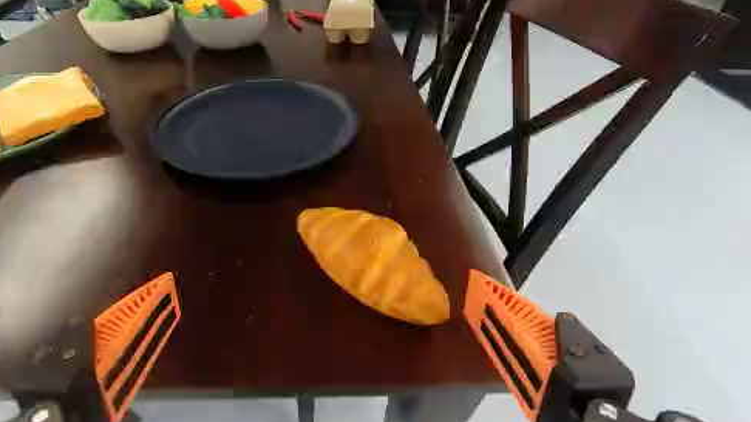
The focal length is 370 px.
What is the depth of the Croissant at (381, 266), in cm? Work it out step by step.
True size ~ 12.7 cm
Edges: (322, 207), (437, 323)
Apparent size = sqrt((437 - 322)**2 + (323 - 207)**2) = 163 px
Depth = focal length * true size / apparent size = 370 * 12.7 / 163 = 28.8 cm
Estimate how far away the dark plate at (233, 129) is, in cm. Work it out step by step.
True size ~ 25.0 cm
Edges: (153, 129), (356, 129)
Apparent size = 356 - 153 = 203 px
Depth = focal length * true size / apparent size = 370 * 25.0 / 203 = 45.6 cm
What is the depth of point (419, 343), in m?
0.256
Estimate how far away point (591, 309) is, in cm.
110.0
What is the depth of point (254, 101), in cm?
52.9
